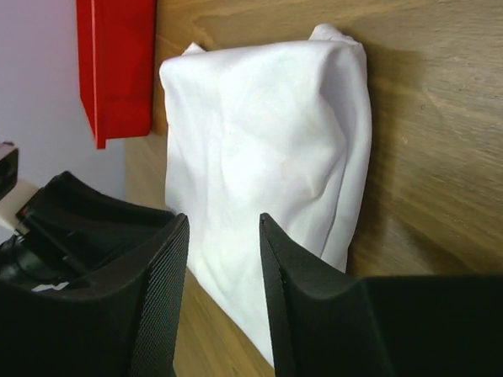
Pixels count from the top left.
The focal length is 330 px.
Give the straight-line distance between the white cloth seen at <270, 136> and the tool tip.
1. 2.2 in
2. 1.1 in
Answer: 1
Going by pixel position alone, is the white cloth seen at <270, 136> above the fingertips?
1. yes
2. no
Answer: 1
